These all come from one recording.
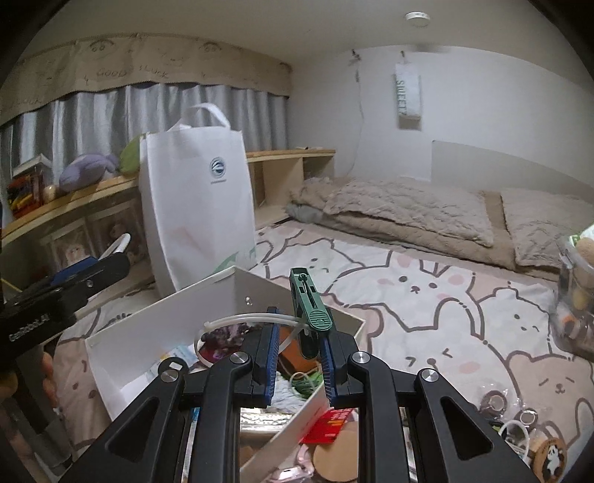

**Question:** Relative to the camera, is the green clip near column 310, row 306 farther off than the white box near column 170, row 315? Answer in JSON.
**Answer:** {"value": false}

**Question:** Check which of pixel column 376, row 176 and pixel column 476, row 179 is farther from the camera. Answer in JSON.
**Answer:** {"value": "pixel column 376, row 176"}

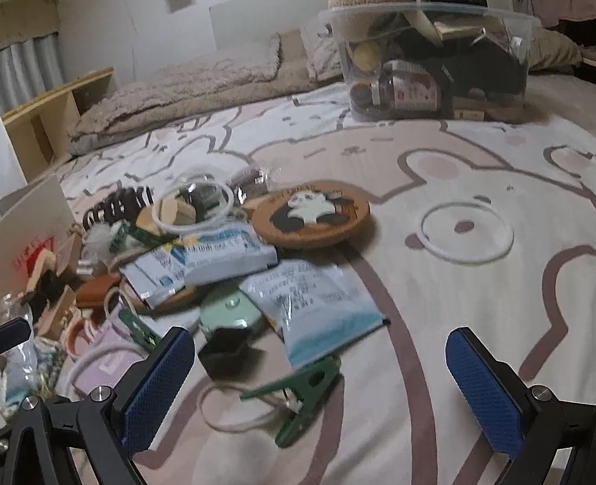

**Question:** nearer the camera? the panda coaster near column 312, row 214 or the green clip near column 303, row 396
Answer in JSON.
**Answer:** {"value": "green clip"}

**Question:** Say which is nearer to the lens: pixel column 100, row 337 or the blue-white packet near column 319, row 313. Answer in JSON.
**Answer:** {"value": "blue-white packet near column 319, row 313"}

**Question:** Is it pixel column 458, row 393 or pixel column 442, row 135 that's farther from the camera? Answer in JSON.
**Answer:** {"value": "pixel column 442, row 135"}

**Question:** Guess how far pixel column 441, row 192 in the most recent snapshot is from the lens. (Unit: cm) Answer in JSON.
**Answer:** {"value_cm": 25.8}

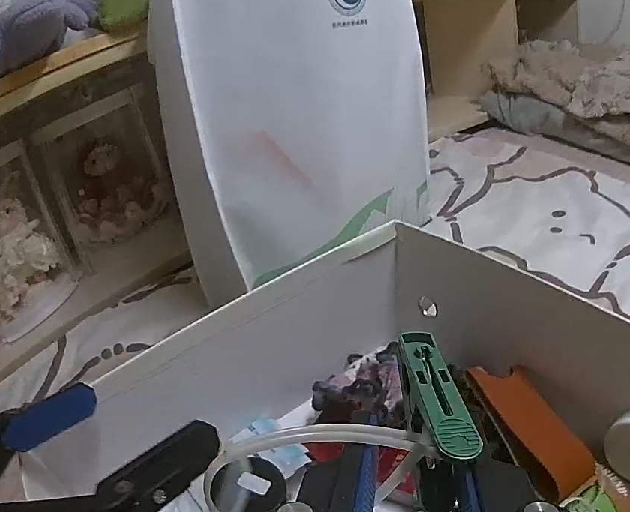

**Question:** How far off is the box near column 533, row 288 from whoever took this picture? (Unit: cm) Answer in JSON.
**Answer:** {"value_cm": 26.5}

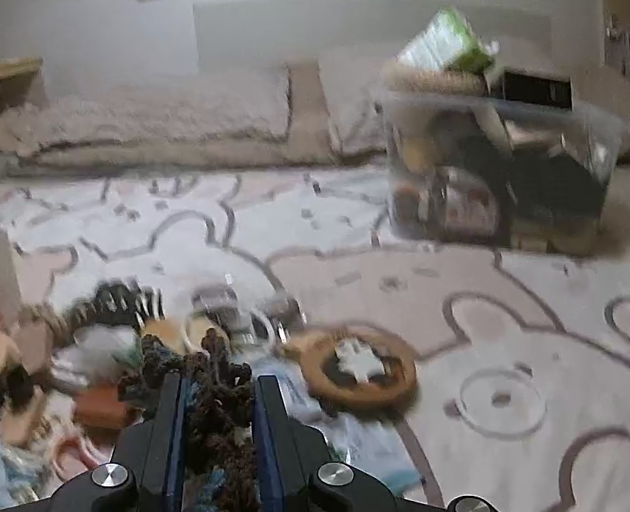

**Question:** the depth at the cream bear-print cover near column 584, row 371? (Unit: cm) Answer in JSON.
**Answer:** {"value_cm": 36.4}

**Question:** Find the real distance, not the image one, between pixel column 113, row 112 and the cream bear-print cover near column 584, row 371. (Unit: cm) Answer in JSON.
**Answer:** {"value_cm": 104.9}

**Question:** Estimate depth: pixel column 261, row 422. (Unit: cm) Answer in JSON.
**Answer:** {"value_cm": 9.8}

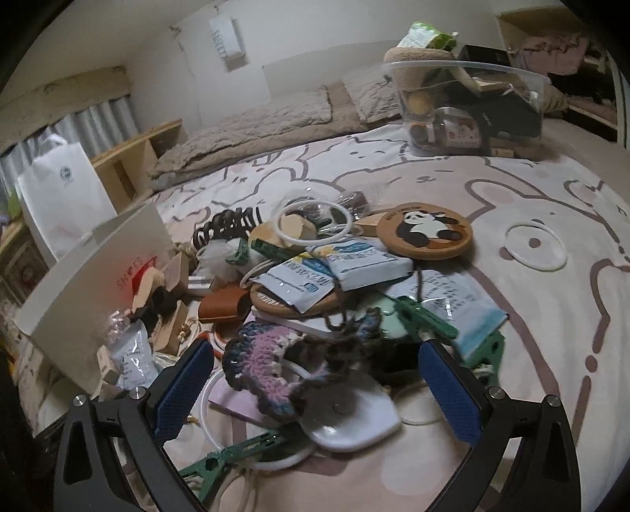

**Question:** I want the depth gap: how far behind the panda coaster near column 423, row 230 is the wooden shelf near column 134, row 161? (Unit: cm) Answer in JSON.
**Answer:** {"value_cm": 67.9}

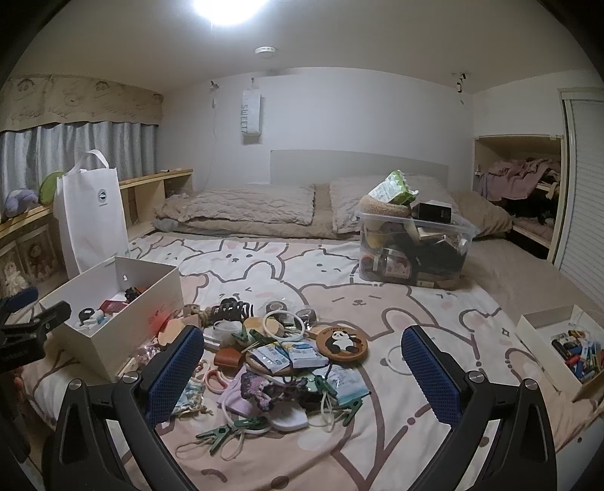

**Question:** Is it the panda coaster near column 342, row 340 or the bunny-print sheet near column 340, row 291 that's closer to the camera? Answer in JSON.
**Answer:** {"value": "panda coaster"}

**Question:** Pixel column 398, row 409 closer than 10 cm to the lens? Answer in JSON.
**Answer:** {"value": false}

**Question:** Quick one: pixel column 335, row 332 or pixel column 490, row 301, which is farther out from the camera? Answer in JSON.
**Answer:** {"value": "pixel column 490, row 301"}

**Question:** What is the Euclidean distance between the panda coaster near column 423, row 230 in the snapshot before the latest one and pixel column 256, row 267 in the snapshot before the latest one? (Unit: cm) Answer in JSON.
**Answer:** {"value_cm": 15.6}

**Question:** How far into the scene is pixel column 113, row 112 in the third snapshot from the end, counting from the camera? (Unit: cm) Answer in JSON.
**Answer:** {"value_cm": 96.8}

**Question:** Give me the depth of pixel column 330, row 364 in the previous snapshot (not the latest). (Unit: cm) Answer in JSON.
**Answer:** {"value_cm": 11.6}

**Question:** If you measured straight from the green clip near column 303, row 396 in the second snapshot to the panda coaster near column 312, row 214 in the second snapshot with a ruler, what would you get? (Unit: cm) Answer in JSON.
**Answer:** {"value_cm": 14.1}

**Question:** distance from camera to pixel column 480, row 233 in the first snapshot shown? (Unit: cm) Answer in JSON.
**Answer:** {"value_cm": 60.3}

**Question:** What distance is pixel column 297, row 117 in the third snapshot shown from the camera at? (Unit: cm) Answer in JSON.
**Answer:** {"value_cm": 37.8}

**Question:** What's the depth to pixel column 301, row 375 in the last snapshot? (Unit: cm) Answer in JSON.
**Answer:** {"value_cm": 34.8}

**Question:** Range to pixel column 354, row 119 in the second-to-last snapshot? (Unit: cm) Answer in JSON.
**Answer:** {"value_cm": 71.8}

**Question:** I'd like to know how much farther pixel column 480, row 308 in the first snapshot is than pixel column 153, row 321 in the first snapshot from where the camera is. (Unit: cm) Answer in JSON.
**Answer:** {"value_cm": 10.7}

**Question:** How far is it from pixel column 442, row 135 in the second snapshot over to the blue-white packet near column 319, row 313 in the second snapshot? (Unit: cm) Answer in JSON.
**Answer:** {"value_cm": 34.5}

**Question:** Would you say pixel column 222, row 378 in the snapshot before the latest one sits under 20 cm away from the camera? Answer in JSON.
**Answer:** {"value": true}

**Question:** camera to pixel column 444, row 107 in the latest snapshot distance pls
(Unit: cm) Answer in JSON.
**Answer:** {"value_cm": 108.5}

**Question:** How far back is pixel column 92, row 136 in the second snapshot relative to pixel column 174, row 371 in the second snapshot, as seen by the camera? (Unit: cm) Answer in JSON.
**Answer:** {"value_cm": 74.3}

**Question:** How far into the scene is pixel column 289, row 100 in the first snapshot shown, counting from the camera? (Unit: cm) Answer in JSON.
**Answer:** {"value_cm": 124.1}

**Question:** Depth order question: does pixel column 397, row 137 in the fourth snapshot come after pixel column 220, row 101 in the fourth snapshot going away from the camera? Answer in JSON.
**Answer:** {"value": false}

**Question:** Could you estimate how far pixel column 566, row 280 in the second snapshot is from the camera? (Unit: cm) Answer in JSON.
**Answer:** {"value_cm": 13.8}

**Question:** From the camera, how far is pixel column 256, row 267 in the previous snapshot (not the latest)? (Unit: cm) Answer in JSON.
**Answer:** {"value_cm": 21.4}

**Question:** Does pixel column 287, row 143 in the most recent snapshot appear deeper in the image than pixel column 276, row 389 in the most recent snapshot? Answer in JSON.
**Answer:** {"value": true}

